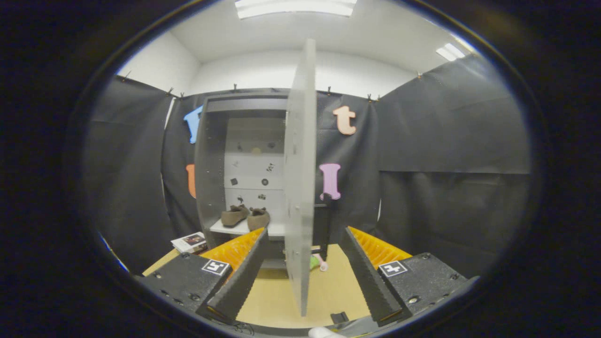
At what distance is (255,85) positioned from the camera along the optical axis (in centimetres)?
106.2

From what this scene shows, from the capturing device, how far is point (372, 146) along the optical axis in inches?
46.84

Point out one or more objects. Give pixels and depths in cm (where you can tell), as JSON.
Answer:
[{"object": "shoe cabinet", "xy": [208, 159], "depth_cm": 60.4}, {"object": "wooden table", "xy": [329, 291]}, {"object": "shoes", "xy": [258, 220], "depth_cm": 60.4}, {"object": "booklet", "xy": [189, 242], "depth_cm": 65.6}, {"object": "pale shelf", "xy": [277, 229]}, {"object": "cabinet door", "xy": [301, 178]}]

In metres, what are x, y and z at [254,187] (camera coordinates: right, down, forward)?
(-0.278, 0.078, 0.811)

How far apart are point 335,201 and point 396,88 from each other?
1.172 meters

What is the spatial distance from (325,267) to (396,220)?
0.706m

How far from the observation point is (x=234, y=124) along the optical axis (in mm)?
792

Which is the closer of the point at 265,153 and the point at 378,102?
the point at 265,153

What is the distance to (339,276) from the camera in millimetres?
624

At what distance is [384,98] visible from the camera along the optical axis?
1.052m

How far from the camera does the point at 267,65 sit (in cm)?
107.1

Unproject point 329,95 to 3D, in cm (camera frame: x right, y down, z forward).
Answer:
(21.3, -78.7, 114.1)

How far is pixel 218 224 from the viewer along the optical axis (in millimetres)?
587

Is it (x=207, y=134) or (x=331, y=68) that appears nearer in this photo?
(x=207, y=134)

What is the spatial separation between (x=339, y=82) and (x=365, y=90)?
268 millimetres

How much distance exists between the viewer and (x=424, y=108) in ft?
2.165

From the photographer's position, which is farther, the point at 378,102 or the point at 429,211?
the point at 378,102

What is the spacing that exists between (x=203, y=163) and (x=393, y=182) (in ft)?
4.077
